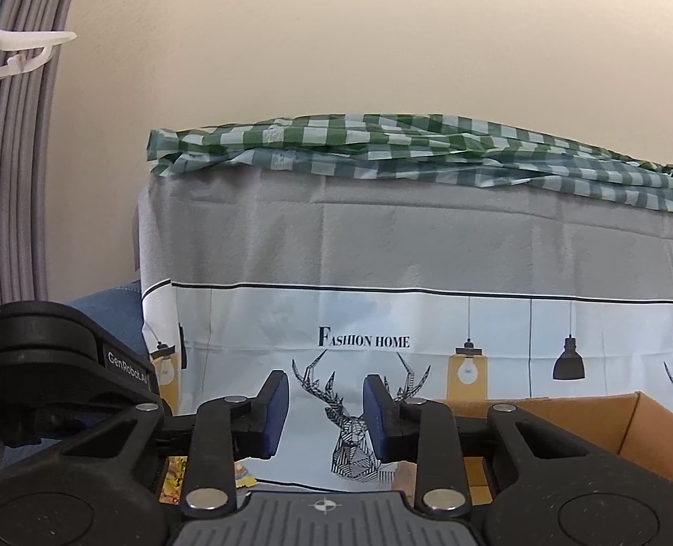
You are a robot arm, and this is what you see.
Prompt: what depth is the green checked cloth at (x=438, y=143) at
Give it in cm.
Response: ~58.0 centimeters

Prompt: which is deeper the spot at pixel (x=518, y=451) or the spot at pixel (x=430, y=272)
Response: the spot at pixel (x=430, y=272)

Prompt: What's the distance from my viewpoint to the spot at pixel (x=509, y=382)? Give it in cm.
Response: ~53.5 centimeters

